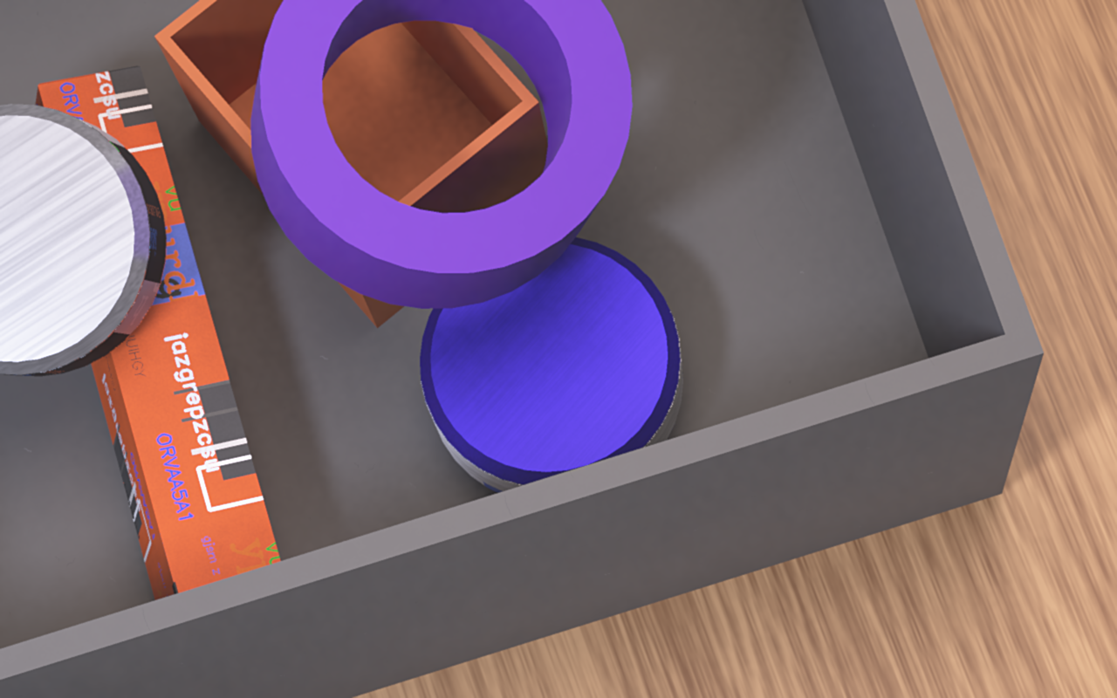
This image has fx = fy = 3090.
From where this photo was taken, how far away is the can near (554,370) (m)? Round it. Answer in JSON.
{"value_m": 1.00}
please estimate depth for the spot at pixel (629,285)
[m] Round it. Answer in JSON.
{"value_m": 1.00}
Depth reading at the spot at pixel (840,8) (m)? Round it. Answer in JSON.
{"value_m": 0.98}
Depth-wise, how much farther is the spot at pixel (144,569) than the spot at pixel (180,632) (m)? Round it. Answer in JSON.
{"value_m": 0.17}
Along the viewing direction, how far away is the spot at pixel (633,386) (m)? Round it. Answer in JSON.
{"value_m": 1.00}
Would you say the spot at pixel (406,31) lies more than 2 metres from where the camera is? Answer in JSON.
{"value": false}
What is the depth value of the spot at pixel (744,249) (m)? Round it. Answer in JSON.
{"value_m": 1.04}
